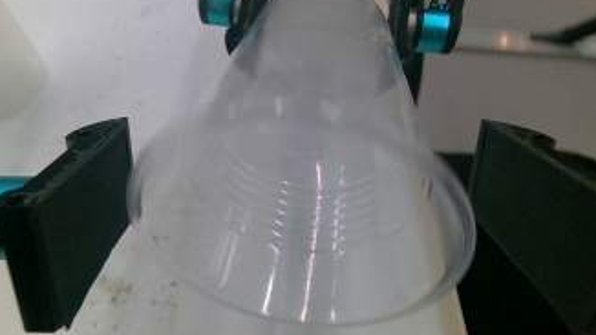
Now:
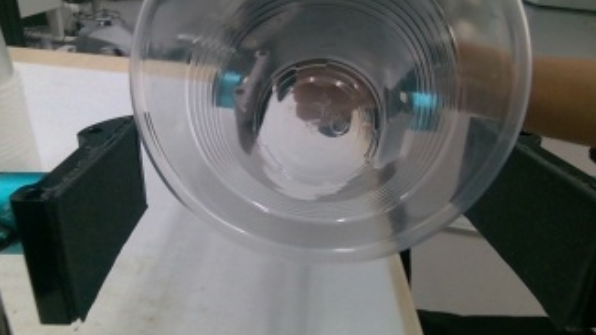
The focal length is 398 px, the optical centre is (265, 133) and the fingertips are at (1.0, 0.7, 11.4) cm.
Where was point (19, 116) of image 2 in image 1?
[2, 21]
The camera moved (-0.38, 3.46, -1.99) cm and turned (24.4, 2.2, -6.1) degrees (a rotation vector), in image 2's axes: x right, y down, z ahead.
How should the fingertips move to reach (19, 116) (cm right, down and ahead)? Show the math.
Same point in image 1: (2, 21)
Lens distortion: small
Without the rotation = (2, 21) rotated by (-24.4, -2.2, 6.1) degrees = (-5, 165)
Disparity in y = 165 - 116 = 49 px
Pixels from centre = 165 - 133 = 32 px
Depth = (focal length * move down - pixels from centre * move ahead) / disparity = (398 * 3.46 - 32 * (-1.99)) / 49 = (1377.08 - (-63.68)) / 49 = 1440.76 / 49 = 29.4 cm
Right of the camera ≈ -18.4 cm
Down from the camera ≈ -1.3 cm
Offset = (right, down, depth) - fingertips = (-18.4, -1.3, 29.4) - (1.0, 0.7, 11.4) = (-19.4, -2.0, 18.0) cm
Between the fingers? no
